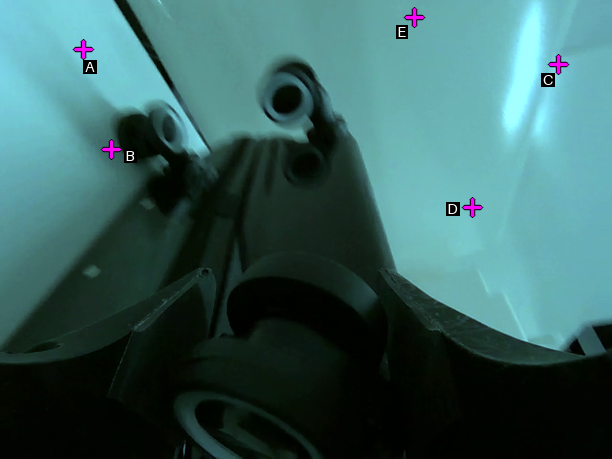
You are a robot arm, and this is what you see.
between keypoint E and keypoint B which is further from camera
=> Keypoint E
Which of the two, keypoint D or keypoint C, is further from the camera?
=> Keypoint D
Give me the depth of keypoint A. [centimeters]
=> 34.4cm
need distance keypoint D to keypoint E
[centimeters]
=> 43.1cm
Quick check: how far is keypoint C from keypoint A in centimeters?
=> 62.0cm
